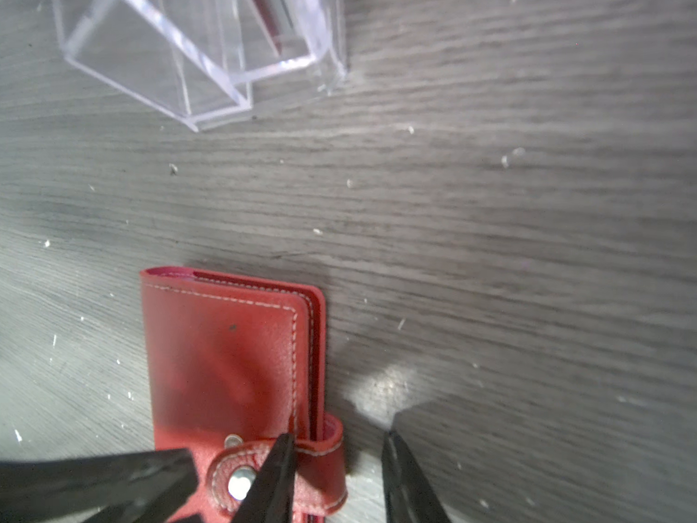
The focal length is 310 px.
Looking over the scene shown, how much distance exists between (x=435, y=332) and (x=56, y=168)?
0.197 m

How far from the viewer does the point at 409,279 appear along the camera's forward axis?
86mm

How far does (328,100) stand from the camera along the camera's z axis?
90 mm

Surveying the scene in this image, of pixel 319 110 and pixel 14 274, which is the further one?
pixel 14 274

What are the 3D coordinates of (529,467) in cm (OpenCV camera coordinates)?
(4.6, 4.9, 7.8)

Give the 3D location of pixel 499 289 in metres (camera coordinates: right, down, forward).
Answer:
(0.037, 0.007, 0.076)

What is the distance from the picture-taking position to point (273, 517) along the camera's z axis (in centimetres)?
6.4

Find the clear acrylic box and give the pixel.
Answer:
(188, 52)

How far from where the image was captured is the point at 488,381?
0.080 metres

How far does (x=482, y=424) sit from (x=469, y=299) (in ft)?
0.105

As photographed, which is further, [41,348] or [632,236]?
[41,348]

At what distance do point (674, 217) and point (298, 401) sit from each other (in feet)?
0.316

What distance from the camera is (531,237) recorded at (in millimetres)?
72

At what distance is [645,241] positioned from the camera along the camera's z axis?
6.4 cm

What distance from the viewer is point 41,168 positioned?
0.164 m

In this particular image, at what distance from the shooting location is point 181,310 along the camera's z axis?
0.336ft

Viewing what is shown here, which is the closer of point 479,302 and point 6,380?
point 479,302

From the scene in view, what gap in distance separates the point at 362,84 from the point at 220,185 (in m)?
0.059
